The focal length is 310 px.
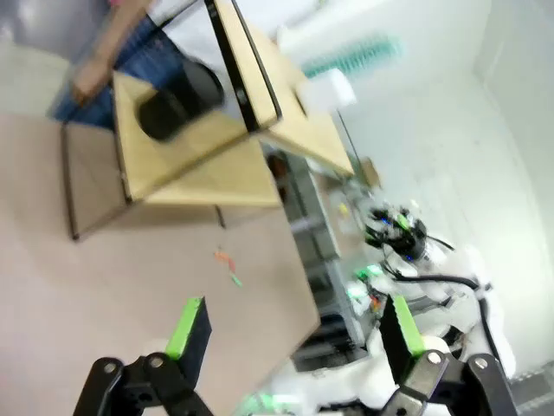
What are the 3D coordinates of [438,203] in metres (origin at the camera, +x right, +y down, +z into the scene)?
(1.784, -0.105, 3.182)

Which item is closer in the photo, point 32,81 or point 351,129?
point 32,81

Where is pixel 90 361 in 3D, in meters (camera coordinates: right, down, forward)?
(-0.262, 0.208, 0.349)

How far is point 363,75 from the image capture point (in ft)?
8.91

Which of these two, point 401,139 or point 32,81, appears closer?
point 32,81

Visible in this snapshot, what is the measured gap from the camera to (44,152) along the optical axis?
15.38 inches

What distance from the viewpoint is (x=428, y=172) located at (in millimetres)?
3212

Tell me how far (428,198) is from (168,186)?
3372mm

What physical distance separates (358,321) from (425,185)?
1.98 m

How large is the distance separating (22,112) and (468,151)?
3.84 m

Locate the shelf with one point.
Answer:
(200, 165)

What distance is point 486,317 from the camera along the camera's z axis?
668 millimetres

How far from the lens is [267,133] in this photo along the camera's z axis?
0.30m

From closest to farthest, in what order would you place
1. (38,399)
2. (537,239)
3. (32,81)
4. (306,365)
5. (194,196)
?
(38,399)
(194,196)
(32,81)
(306,365)
(537,239)

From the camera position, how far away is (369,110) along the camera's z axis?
344.7cm

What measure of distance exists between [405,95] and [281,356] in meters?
3.33

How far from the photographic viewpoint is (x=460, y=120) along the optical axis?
2.98m

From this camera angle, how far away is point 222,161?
0.55 m
